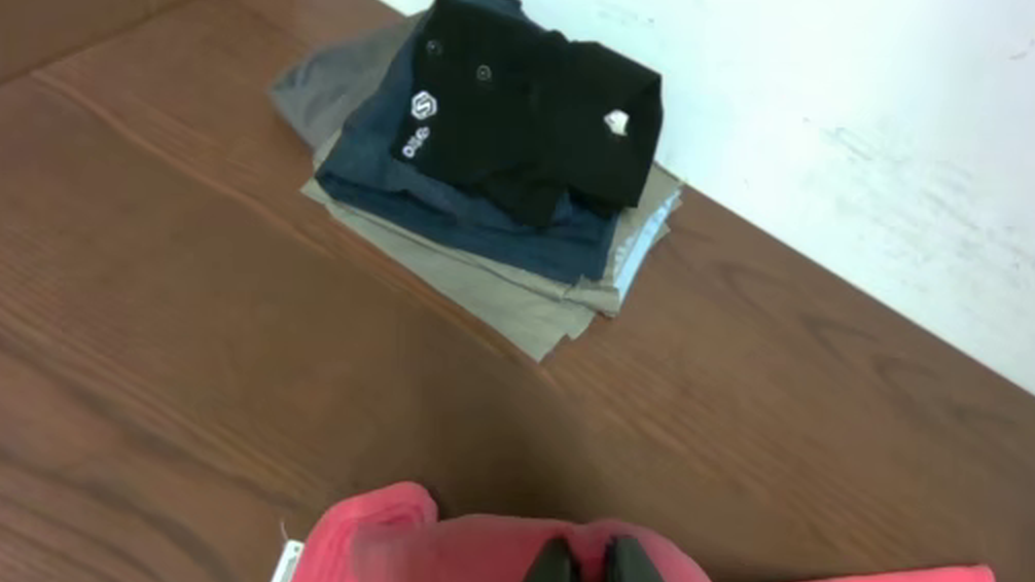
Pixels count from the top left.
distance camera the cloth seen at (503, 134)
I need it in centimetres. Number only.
56.8
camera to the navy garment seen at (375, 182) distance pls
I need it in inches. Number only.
21.5
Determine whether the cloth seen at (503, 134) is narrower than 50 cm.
Yes.
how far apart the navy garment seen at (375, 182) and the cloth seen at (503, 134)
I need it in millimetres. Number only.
113
